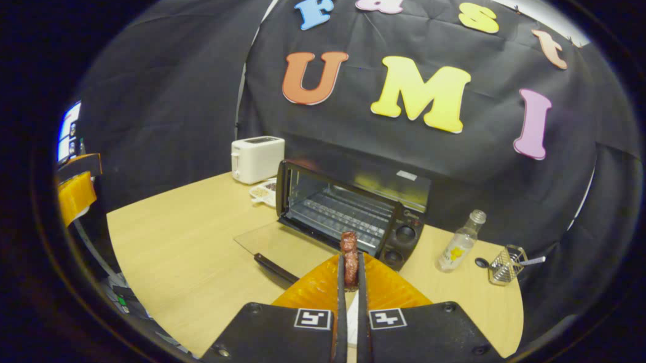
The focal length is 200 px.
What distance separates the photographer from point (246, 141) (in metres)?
0.74

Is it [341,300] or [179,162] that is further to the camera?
[179,162]

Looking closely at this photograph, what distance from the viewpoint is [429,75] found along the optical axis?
0.58m

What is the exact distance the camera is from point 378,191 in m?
0.38

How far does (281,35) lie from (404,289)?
1.17m

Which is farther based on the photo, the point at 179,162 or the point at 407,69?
the point at 179,162

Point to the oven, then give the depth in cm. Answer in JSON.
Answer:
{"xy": [353, 212], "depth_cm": 55.2}

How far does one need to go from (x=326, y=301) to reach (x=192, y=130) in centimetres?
109.8

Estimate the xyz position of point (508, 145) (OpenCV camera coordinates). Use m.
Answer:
(0.700, -0.157, 0.495)

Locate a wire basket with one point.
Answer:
(506, 266)

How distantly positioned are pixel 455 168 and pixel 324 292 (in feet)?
2.44

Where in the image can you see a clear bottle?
[461, 249]

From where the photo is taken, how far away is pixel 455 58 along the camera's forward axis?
0.50m

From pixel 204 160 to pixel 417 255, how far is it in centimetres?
111.7

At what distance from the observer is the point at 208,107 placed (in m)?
0.85

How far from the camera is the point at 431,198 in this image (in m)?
0.70

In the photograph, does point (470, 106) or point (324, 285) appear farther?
point (470, 106)

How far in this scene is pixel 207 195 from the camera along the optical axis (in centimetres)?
61.9

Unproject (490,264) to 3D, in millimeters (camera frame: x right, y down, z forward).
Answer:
(489, 291, 381)

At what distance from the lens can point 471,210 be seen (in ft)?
2.09
